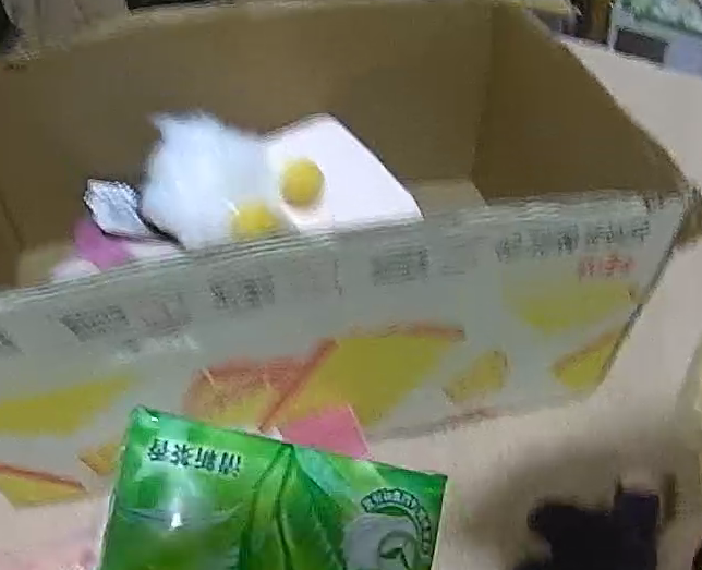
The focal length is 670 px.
How far does point (106, 19) lie from the point of view of this shot?
[a] 20.4 inches [b] 42.3 inches [c] 9.8 inches [d] 4.7 inches
[b]
How far does point (520, 148) lie from the point of view of this shot?
[a] 11.9 inches [b] 25.7 inches
[a]
How far does point (218, 471) lie from the point of view of this shot?
[a] 1.7 inches [b] 3.7 inches [c] 2.5 inches [d] 5.4 inches
[b]
